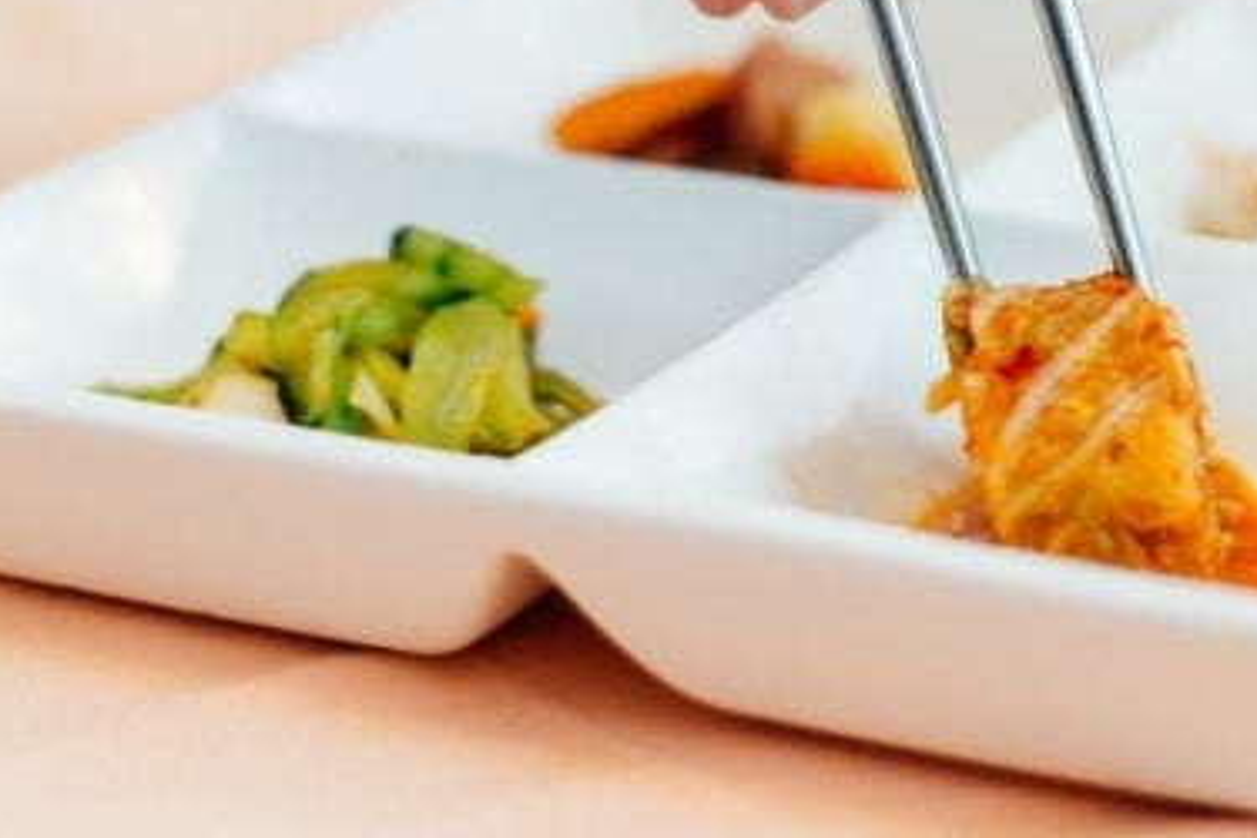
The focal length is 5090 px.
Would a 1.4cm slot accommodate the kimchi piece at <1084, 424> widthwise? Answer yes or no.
no

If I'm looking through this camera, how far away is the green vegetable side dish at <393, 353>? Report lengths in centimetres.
Looks like 62.2cm.

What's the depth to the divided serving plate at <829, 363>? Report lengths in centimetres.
62.3cm from the camera.

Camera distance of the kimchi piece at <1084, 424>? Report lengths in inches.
22.4in or so.

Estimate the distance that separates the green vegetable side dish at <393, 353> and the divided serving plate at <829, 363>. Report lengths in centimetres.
approx 5.3cm

